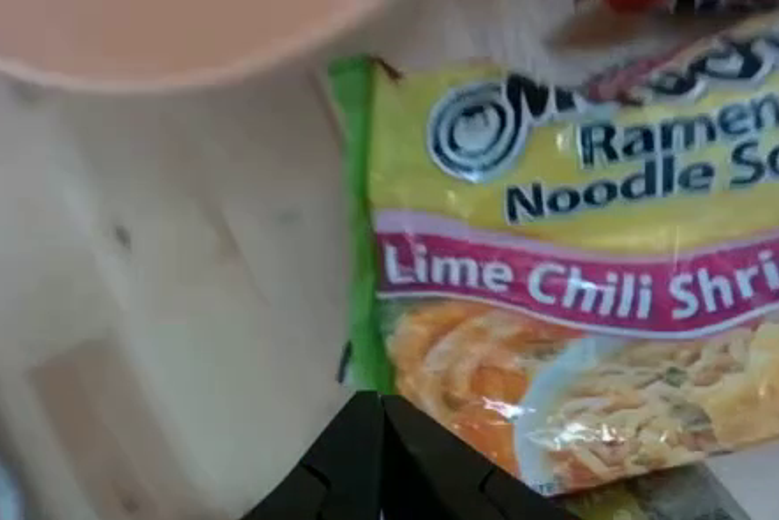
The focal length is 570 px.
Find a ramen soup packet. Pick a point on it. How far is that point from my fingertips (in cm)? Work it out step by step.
Where the fingertips would meet: at (382, 417), depth: about 10.9 cm
Ramen soup packet: at (623, 298), depth: about 12.2 cm
Ahead = object depth - fingertip depth = 12.2 - 10.9 = 1.3 cm
Right of the fingertips: about 5.3 cm
Down from the fingertips: about -2.3 cm
Distance = sqrt(ahead^2 + right^2 + down^2) = sqrt(1.3^2 + 5.3^2 + (-2.3)^2) = 5.9 cm
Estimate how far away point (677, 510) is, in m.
0.130
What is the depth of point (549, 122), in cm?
11.8
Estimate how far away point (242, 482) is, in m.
0.193
